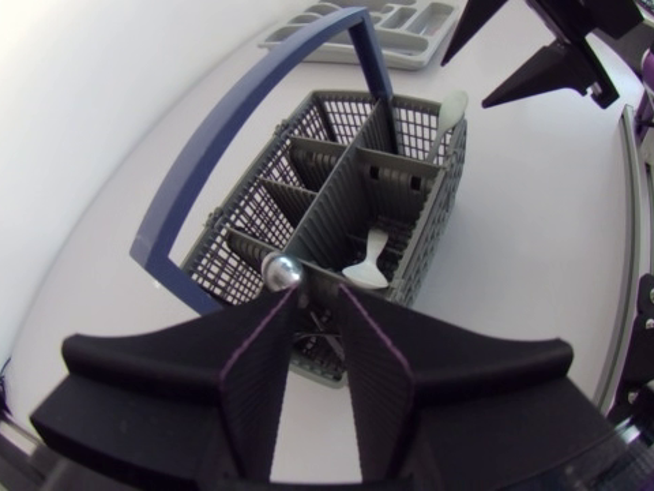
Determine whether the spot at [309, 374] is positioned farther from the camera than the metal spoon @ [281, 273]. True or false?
False

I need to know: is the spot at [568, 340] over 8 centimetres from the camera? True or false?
True

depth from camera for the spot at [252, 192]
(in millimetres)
Roughly 251 millimetres.

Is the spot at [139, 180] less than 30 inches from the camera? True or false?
True

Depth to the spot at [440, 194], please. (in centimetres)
I'd estimate 20.0 centimetres.

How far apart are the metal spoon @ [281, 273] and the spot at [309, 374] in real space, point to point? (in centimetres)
It's about 6.3 centimetres.

